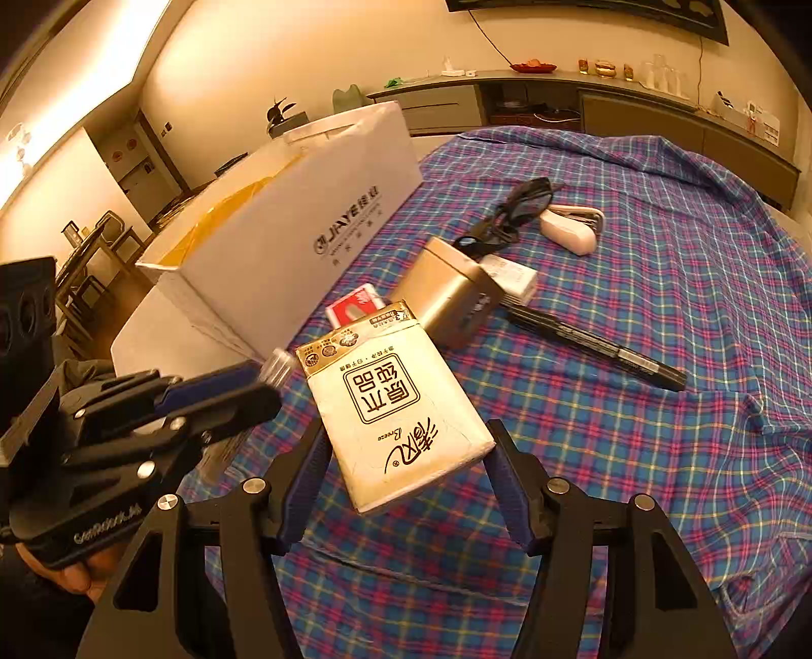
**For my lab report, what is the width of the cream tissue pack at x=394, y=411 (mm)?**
49 mm

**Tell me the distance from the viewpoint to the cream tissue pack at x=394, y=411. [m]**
0.11 m

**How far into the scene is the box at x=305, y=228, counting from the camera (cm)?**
25 cm

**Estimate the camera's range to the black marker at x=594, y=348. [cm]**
17 cm

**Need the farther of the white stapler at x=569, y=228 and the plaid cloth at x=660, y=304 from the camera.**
the white stapler

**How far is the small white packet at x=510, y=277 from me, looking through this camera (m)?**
0.21 m

